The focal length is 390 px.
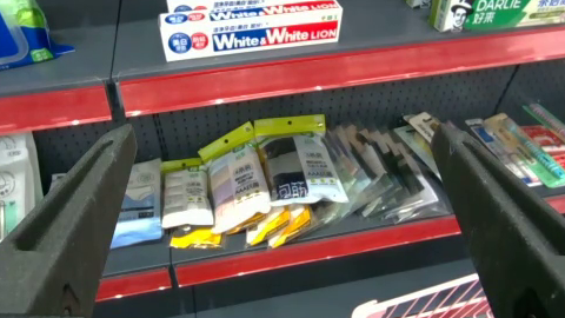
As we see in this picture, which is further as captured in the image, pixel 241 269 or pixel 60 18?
pixel 241 269

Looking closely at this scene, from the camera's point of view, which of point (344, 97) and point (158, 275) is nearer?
point (158, 275)

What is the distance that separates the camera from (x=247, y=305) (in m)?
1.024

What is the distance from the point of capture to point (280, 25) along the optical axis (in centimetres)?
43.6

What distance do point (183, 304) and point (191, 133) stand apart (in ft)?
1.477

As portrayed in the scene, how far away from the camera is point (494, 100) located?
1.022m

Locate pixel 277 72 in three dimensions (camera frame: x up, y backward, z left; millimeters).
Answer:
(98, -441, 8)

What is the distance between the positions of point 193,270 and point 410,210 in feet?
1.381

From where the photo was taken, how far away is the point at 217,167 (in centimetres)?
79.4

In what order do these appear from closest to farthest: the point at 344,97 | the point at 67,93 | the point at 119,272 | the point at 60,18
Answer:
the point at 67,93 < the point at 60,18 < the point at 119,272 < the point at 344,97

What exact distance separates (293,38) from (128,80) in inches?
7.56

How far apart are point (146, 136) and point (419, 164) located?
0.588 m

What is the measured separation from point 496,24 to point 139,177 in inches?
25.70

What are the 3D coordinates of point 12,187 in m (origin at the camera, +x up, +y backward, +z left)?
(-0.053, -0.673, 0.494)

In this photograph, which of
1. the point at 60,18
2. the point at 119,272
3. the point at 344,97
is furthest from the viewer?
the point at 344,97

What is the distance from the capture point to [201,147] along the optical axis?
0.871 metres

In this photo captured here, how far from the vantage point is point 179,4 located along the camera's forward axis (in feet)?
1.507

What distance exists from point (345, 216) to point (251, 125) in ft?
0.925

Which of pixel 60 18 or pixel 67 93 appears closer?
pixel 67 93

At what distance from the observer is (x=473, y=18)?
1.583 ft

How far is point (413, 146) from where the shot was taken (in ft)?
2.951

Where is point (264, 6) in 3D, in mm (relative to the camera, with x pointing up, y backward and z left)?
(174, -440, 22)

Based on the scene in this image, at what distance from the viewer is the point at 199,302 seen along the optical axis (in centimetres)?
99.0
